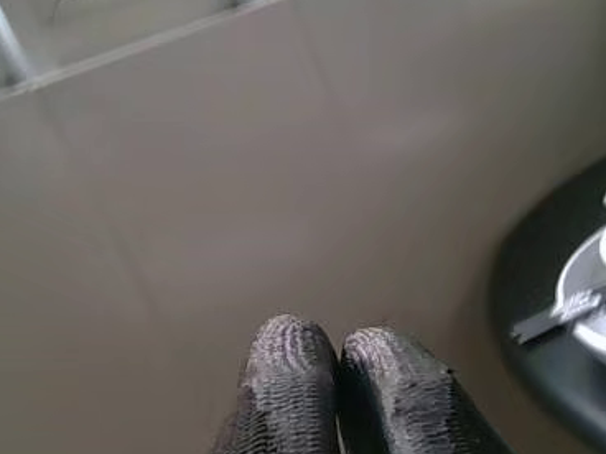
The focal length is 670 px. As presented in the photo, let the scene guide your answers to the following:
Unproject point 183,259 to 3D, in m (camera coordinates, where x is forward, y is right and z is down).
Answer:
(0.394, -0.070, 0.019)

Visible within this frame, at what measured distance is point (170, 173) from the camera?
1.294ft

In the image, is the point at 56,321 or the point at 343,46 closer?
the point at 56,321

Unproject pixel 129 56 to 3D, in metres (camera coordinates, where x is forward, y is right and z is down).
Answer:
(0.385, -0.098, -0.096)

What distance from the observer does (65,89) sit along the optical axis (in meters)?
0.36

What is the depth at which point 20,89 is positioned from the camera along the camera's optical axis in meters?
0.34

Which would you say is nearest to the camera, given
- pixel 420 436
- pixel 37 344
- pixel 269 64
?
pixel 420 436

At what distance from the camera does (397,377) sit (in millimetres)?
75

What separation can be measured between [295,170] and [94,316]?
0.17m

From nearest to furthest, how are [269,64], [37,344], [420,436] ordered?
[420,436]
[37,344]
[269,64]

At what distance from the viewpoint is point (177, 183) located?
396 mm

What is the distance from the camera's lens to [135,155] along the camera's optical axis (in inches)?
15.02

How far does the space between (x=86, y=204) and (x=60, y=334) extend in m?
0.07

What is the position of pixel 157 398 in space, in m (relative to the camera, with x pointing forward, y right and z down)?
(0.372, -0.083, 0.098)

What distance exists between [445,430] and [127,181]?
0.33 m

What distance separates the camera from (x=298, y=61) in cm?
47.0

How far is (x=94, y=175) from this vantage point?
1.194ft

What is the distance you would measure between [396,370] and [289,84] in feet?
1.32

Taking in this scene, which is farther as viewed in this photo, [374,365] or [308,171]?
[308,171]

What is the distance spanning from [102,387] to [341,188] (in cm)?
21.9

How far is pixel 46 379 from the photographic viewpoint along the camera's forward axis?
33.4cm

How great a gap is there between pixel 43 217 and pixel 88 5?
0.615 ft
